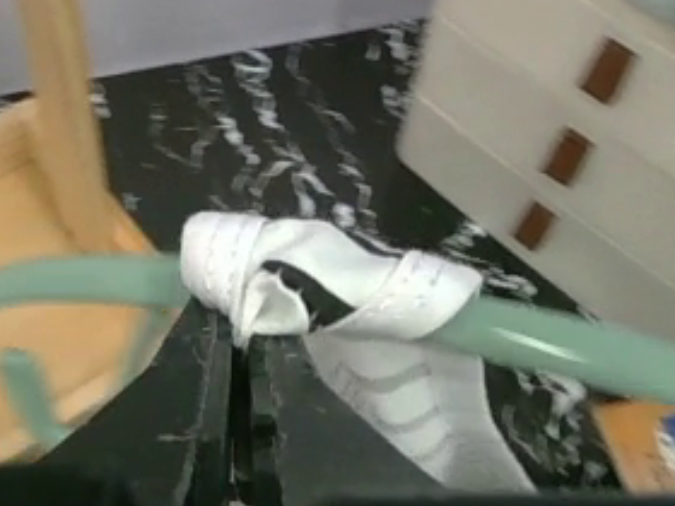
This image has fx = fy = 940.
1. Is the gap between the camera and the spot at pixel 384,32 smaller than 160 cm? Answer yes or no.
Yes
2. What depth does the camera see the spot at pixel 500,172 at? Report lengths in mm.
665 mm, roughly.
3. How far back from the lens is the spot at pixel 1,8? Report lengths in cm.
67.6 cm from the camera.
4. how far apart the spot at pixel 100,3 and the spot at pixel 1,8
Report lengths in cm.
Estimated: 7.5 cm.
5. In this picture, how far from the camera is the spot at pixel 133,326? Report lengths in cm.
About 63.1 cm.
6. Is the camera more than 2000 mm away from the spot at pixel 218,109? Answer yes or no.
No
